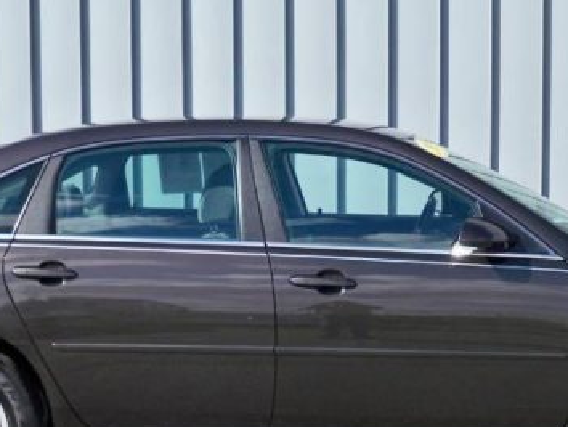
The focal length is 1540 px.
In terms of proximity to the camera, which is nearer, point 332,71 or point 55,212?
point 55,212

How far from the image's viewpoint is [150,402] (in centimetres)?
581

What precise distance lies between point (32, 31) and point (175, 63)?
97 centimetres

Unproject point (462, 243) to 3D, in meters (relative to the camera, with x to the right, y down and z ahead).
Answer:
(0.67, 0.11, 5.79)

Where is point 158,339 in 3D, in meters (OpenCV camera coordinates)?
(-0.47, 0.47, 5.77)

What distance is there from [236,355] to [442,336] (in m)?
0.77

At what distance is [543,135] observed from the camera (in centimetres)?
1037

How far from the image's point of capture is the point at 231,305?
5.76 m

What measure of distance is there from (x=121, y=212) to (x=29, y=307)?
0.51m

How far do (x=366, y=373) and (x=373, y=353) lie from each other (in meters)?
0.08

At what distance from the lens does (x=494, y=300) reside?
5.76 meters

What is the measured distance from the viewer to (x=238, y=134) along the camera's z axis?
238 inches

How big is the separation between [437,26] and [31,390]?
208 inches

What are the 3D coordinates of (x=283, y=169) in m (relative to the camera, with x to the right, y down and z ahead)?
(0.00, -0.17, 6.03)

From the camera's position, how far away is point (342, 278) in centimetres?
578

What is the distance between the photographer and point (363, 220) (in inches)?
234

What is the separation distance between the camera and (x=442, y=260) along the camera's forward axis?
5.82 metres

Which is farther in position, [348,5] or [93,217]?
[348,5]

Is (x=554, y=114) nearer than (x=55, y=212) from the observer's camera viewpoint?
No

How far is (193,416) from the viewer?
5829mm

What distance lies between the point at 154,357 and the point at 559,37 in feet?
17.9
